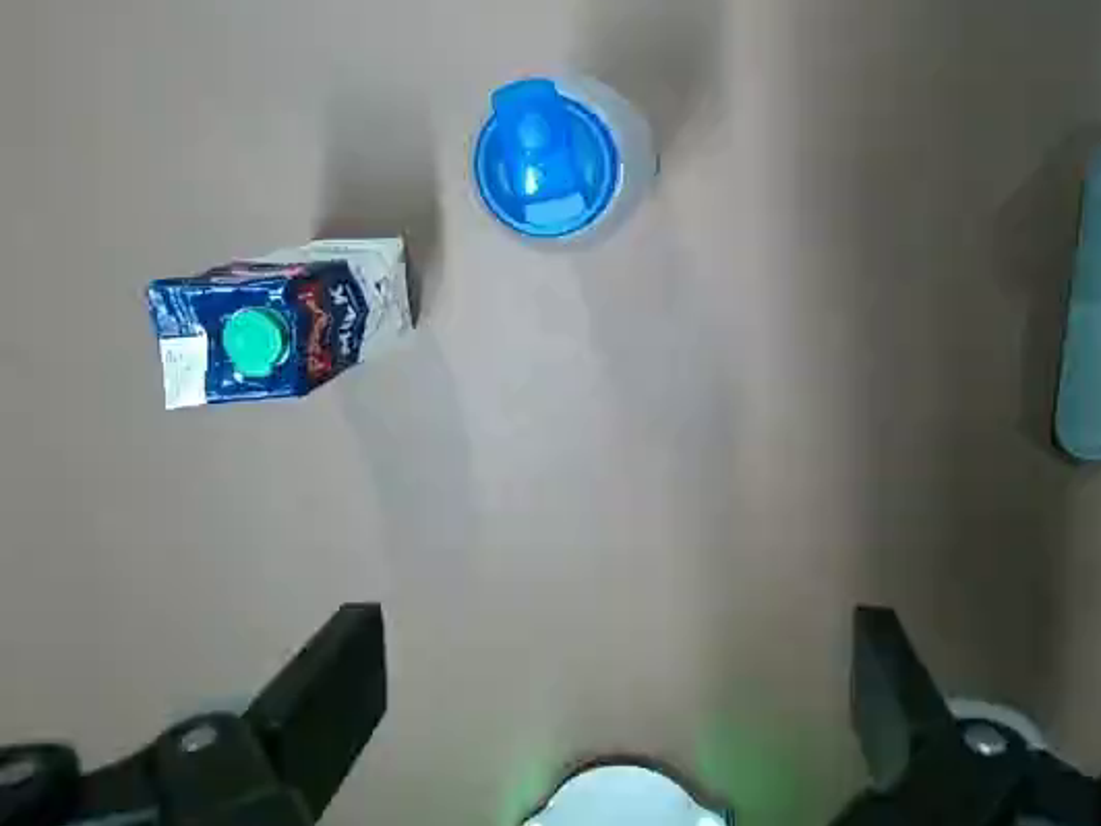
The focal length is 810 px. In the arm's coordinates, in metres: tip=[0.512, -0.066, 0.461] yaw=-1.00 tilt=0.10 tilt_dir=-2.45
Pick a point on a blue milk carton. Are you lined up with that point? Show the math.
Blue milk carton: at (270, 326)
Going straight down, the gripper lands at: (657, 283)
Offset right in the picture ≈ -0.201 m
Offset up in the picture ≈ 0.005 m, after correcting for the viewing angle (in raw pixels, the point is below the landing spot)
Picture right, in the arm's axes = (cos(yaw), sin(yaw)) = (cos(-1.00), sin(-1.00)) = (0.540, -0.841)
Picture up, in the arm's axes = (-sin(yaw), cos(yaw)) = (0.841, 0.540)
Move = offset right * picture right + offset up * picture up = -0.201 * (0.540, -0.841) + 0.005 * (0.841, 0.540) = (-0.104, 0.172) m
Goal = tip + move = (0.512, -0.066) + (-0.104, 0.172) = (0.408, 0.106) m
Length of the move = sqrt((-0.104)^2 + 0.172^2) = 0.201 m
Lined up (within 0.02 m)? 0.201 >= 0.02, so no
